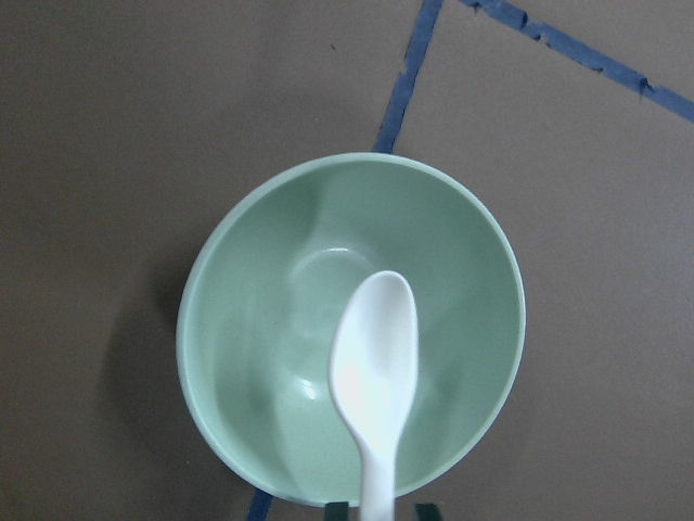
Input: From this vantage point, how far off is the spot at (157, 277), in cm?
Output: 22.0
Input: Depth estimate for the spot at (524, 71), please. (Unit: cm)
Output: 25.0
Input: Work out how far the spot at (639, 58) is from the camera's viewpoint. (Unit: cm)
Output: 26.6
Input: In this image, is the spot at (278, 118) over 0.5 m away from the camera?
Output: No.
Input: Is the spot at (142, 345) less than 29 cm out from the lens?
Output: Yes.
